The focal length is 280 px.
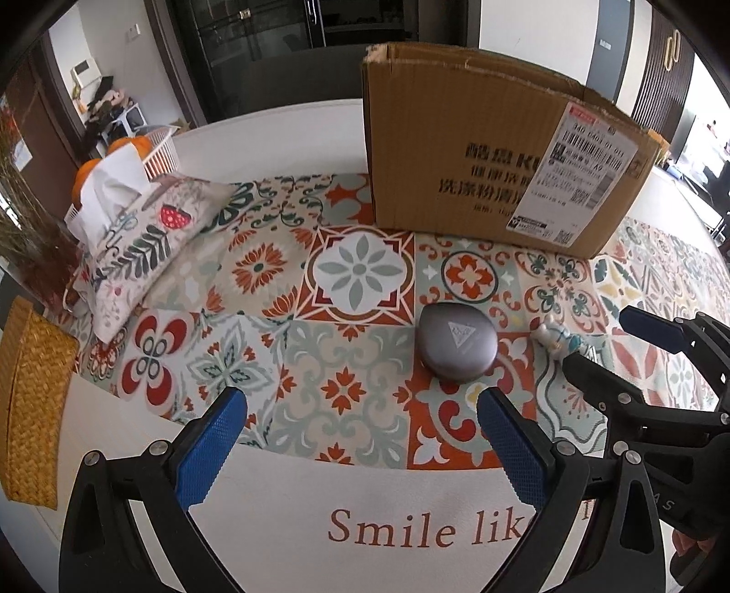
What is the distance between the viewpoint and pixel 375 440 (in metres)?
0.17

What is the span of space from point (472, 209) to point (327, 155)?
22.3 cm

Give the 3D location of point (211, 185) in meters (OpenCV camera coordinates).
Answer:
(-0.172, -0.143, 0.265)

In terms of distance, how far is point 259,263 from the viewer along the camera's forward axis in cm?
24.8

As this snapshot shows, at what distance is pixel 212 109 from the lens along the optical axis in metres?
1.19

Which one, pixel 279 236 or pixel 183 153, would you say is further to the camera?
pixel 183 153

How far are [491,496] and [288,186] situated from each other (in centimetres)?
35.9

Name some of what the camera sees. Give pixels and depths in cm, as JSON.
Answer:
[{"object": "table mat", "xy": [411, 538], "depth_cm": 13.3}]

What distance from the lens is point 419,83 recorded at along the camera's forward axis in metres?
0.13

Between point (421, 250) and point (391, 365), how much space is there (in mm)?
107

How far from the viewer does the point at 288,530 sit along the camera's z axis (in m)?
0.14

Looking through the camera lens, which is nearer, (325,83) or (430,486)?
(430,486)

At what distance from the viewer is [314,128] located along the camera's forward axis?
38.4 cm

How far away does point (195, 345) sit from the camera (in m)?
0.21

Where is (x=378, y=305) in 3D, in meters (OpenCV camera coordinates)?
(0.013, -0.004, 0.216)

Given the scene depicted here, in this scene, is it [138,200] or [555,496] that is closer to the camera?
[555,496]

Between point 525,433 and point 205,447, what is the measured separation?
105mm

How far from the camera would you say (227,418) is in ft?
0.31
